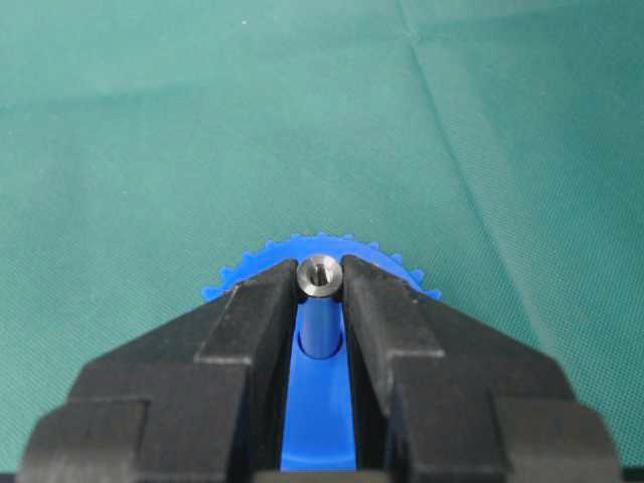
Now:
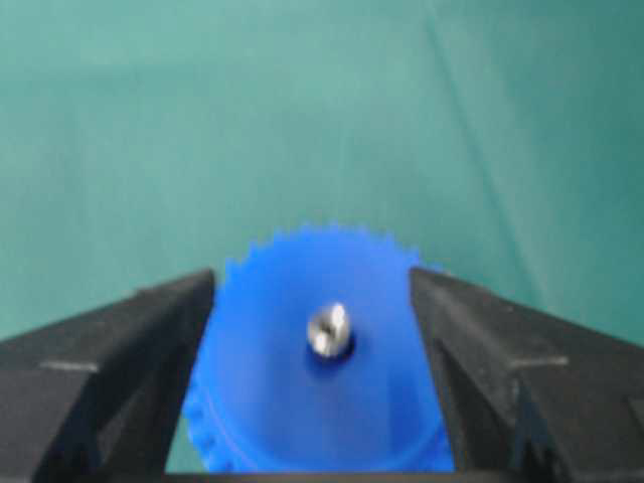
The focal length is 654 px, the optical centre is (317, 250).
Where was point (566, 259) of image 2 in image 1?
[539, 260]
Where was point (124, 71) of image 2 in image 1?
[125, 94]
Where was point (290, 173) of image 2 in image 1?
[281, 186]
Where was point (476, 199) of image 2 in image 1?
[455, 207]
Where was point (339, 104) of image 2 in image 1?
[327, 121]
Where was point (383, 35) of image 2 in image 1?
[367, 57]
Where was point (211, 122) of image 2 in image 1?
[207, 140]
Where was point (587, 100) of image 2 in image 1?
[558, 113]
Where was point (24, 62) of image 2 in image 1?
[31, 87]
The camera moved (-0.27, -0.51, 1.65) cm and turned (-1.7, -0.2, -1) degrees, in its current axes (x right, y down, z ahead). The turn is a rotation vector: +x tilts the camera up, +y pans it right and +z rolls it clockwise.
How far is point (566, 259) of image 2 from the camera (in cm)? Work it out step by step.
Same point in image 1: (539, 260)
Lens distortion: small
Without the rotation = (539, 260) rotated by (1.7, 0.2, 1) degrees = (541, 244)
Parallax in x = 541 - 566 = -25 px
Pixels from centre = 541 - 317 = 224 px
Depth = (focal length × move right - pixels from centre × move ahead) / parallax = (654 × (-0.27) - 224 × 1.65) / (-25) = (-176.58 - 369.6) / (-25) = -546.18 / (-25) = 21.8 cm
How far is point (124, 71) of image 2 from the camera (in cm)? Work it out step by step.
Same point in image 1: (125, 94)
Lens distortion: small
Without the rotation = (125, 94) rotated by (1.7, 0.2, 1) degrees = (129, 70)
Parallax in x = 129 - 124 = 5 px, too small to triangulate
Estimated depth ≈ 27.4 cm
